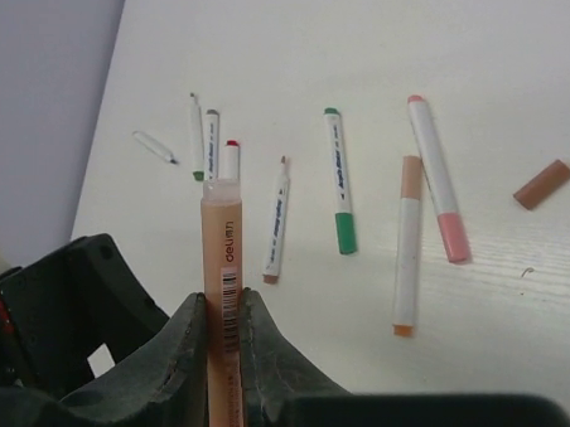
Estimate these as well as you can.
The spot at pixel [13, 29] appears at a camera distance of 67.1 cm.
The depth at the spot at pixel [410, 23] is 38.5 cm.
Looking through the camera, the spot at pixel [527, 197] is about 29.4 cm away.
In camera coordinates, the spot at pixel [197, 343] has a depth of 10.3 cm.
